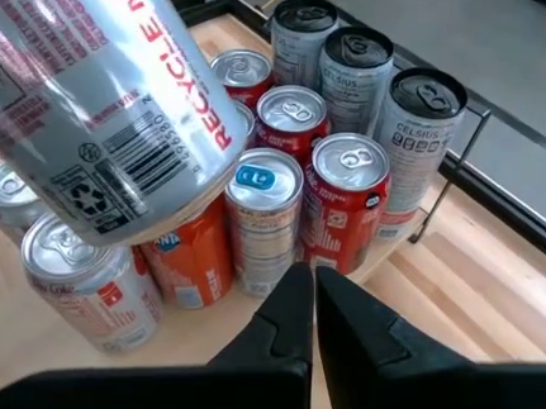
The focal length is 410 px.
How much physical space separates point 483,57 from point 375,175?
2.224 m

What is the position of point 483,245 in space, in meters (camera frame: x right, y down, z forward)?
(0.231, 0.044, 0.441)

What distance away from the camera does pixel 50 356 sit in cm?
32.7

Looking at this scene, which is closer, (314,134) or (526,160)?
(314,134)

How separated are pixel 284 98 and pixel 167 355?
0.743ft

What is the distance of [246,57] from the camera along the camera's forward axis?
1.200 ft

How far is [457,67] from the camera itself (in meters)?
2.053

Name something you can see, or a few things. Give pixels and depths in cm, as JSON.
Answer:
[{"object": "standing cans", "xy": [86, 95], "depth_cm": 10.4}]

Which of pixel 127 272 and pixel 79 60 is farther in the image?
pixel 127 272

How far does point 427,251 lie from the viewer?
43.8 cm

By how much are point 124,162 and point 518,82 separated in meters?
2.331

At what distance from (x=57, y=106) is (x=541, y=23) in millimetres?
2920

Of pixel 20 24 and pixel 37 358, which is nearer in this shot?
pixel 20 24

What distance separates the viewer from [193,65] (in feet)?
0.398

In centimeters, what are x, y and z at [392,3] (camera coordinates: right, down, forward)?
(71.5, -120.6, 244.0)

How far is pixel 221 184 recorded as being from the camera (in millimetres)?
131

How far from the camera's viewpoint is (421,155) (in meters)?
0.294

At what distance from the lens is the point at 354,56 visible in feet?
1.021
